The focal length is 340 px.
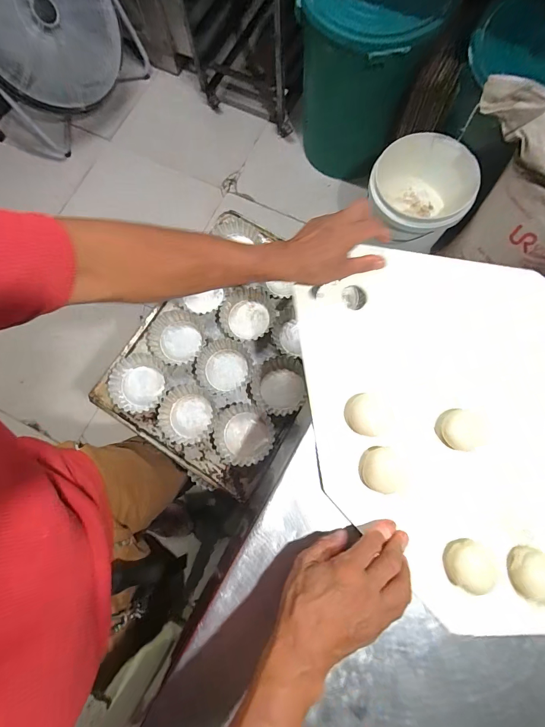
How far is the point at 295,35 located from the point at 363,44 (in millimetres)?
335

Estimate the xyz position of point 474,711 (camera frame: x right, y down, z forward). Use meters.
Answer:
(0.204, 0.353, 0.342)

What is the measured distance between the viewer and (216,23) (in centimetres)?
154.3

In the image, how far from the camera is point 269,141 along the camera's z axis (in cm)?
148.2

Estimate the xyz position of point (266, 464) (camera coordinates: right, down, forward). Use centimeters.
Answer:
(-0.9, 16.7, 56.0)

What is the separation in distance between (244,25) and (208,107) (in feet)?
1.776

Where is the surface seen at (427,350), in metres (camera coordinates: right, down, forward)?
(0.234, -0.020, 0.510)

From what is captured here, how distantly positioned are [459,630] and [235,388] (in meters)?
0.430

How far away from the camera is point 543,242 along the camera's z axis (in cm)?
89.6

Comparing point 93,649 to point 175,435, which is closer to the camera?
point 93,649

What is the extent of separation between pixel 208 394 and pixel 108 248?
33.0cm

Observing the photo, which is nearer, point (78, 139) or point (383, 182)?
point (383, 182)

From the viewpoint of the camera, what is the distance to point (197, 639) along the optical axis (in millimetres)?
365

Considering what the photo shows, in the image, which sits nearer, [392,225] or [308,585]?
[308,585]

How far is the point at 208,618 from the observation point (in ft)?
1.220

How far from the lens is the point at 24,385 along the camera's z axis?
1220 millimetres

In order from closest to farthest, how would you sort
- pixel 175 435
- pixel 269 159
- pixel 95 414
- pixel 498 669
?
1. pixel 498 669
2. pixel 175 435
3. pixel 95 414
4. pixel 269 159

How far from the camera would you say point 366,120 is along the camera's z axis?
119.1 centimetres

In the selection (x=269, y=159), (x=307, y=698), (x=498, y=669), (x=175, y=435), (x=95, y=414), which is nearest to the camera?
(x=307, y=698)

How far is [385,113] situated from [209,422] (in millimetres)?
1223

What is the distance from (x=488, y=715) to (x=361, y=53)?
1.404 metres

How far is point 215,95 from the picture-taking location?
146.4 cm

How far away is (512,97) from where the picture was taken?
780mm
